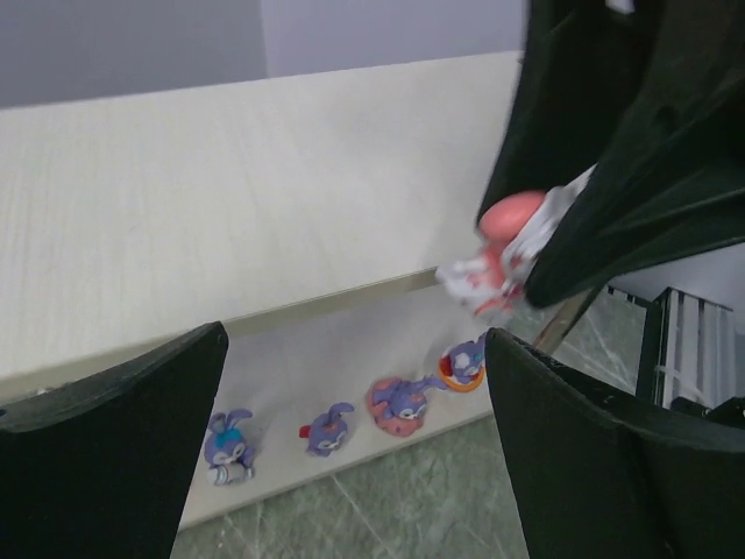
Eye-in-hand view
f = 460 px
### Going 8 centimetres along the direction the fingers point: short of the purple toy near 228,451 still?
No.

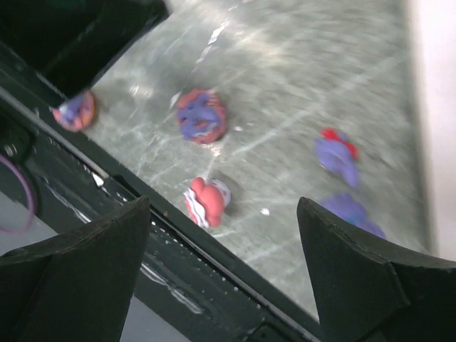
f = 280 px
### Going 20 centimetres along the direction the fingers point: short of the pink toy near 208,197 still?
No.

